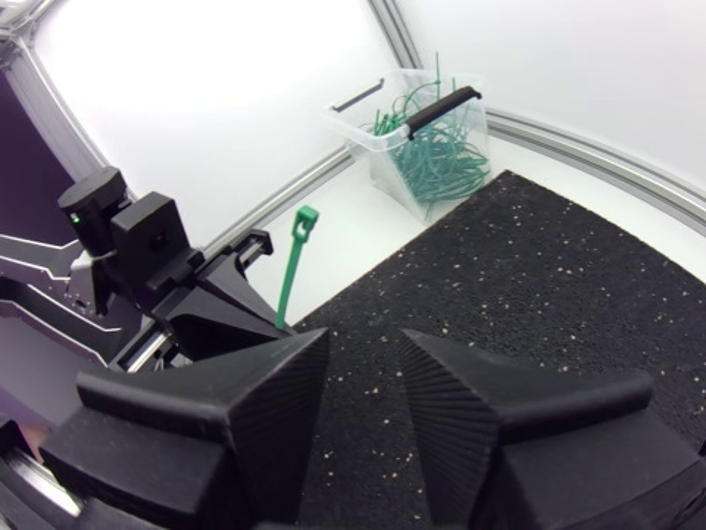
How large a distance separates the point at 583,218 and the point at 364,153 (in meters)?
0.348

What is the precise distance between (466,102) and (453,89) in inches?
2.40

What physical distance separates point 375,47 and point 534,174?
0.476 metres

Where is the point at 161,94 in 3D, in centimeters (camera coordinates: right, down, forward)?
(-40.6, -34.6, 54.8)

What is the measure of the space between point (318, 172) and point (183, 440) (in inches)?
29.36

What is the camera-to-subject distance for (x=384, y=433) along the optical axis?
1.016ft

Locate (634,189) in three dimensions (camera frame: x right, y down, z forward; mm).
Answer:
(391, -101, 333)

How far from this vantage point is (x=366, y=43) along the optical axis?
25.42 inches

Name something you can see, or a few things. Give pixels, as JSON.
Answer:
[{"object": "transparent bin", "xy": [419, 140]}, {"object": "tie", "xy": [291, 268]}]

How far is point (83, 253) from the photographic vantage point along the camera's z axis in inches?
8.62

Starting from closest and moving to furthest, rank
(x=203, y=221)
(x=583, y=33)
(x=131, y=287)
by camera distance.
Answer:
(x=131, y=287)
(x=583, y=33)
(x=203, y=221)

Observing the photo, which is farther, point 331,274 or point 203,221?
point 203,221

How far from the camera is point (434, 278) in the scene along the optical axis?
1.352 ft

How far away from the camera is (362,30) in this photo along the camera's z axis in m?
0.625

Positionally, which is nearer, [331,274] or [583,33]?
[583,33]

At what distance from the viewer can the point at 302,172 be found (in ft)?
2.508

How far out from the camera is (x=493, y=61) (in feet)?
1.591

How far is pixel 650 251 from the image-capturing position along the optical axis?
10.69 inches
